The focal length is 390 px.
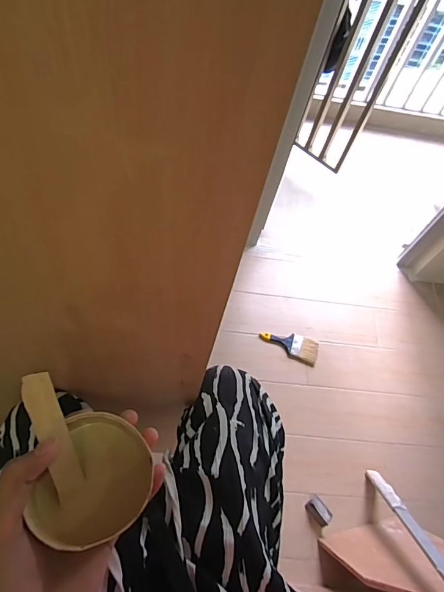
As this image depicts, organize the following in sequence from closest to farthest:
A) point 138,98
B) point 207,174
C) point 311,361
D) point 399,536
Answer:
point 138,98 < point 207,174 < point 399,536 < point 311,361

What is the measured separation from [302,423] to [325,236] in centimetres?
102.0

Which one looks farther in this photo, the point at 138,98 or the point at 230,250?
the point at 230,250

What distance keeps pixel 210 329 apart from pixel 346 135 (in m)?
1.735

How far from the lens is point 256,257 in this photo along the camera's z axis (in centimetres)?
176.7

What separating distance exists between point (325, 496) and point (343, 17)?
179.4cm

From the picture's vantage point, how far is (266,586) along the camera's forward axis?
0.481m

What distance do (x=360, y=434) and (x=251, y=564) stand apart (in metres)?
1.066

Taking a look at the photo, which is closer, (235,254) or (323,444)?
(235,254)

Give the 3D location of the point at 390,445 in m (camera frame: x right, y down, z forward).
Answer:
(0.621, 0.552, 1.443)

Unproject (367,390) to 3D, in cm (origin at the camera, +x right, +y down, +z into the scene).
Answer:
(57.5, 37.2, 154.8)

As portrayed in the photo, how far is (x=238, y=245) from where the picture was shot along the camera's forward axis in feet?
0.898

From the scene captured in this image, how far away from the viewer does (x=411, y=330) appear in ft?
5.335

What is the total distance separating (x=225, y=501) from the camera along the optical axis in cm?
53.1

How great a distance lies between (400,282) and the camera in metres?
1.728

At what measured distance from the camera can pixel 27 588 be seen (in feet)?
0.769

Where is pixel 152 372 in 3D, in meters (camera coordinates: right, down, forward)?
(-0.096, 0.106, 0.545)

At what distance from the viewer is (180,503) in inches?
21.20

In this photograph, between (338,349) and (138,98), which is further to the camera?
(338,349)

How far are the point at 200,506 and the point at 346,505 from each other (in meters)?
1.004

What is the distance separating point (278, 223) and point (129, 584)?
1.755 metres

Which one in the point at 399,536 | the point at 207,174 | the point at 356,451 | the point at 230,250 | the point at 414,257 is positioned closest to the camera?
the point at 207,174

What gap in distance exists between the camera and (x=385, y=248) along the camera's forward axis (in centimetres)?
194.9
